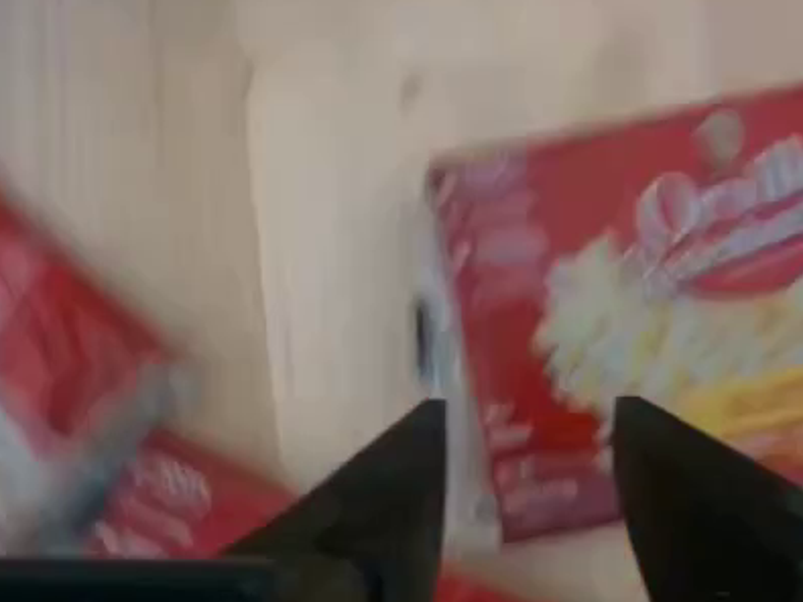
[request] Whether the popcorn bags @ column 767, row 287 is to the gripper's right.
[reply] Yes.
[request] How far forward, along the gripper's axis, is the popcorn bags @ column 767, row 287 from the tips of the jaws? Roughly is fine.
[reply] Around 6 cm.
